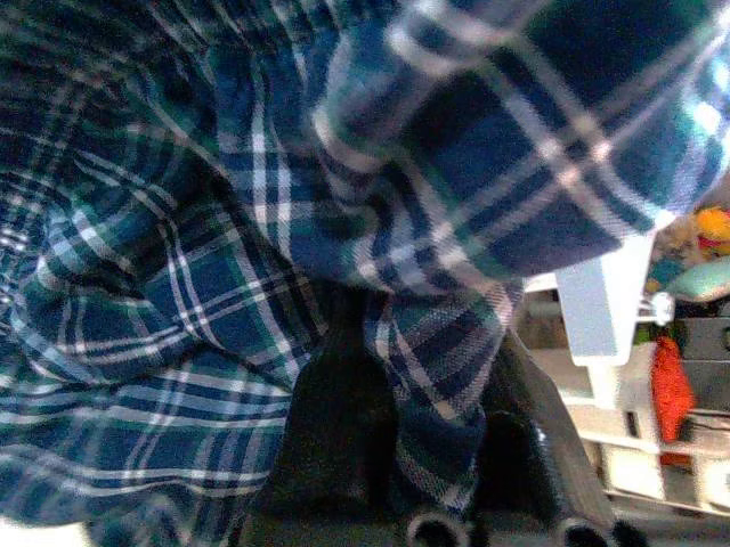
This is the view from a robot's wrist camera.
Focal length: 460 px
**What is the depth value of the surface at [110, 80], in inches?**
3.1 inches, roughly.

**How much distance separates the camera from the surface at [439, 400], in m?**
Around 0.059 metres.

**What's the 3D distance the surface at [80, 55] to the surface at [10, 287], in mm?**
Just about 50 millimetres.

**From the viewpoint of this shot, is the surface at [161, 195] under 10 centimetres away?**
yes

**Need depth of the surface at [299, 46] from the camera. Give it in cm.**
About 6.4 centimetres.

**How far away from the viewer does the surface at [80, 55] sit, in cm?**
Approximately 7.5 centimetres.

